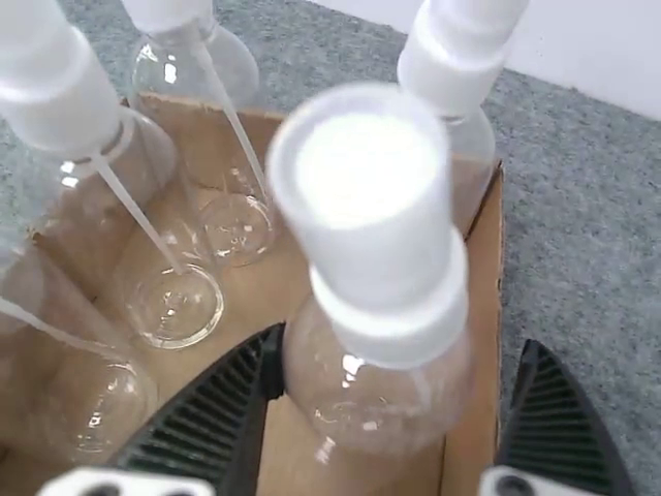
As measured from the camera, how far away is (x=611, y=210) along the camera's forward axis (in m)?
0.263

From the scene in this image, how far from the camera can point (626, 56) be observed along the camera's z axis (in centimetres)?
26.9

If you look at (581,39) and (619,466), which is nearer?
(619,466)

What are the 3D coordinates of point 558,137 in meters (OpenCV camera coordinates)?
(0.141, -0.066, 0.286)

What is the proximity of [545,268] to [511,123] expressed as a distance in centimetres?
10.0

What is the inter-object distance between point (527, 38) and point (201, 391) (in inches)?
11.70

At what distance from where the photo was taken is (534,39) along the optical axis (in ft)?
0.955

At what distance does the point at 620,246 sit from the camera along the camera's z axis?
0.252 meters

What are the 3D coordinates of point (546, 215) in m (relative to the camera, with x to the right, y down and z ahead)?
(0.122, -0.017, 0.261)

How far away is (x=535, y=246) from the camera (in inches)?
9.92

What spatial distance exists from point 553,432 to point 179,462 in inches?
2.65

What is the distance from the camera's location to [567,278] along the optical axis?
24.3cm

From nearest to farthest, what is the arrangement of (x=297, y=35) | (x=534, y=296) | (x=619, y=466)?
(x=619, y=466), (x=534, y=296), (x=297, y=35)

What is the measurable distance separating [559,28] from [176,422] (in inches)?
11.79

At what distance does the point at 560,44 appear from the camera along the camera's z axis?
0.934ft

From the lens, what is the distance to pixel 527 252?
0.821 ft

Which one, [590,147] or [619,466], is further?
[590,147]

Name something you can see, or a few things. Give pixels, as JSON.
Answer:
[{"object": "box wall", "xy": [485, 310]}]
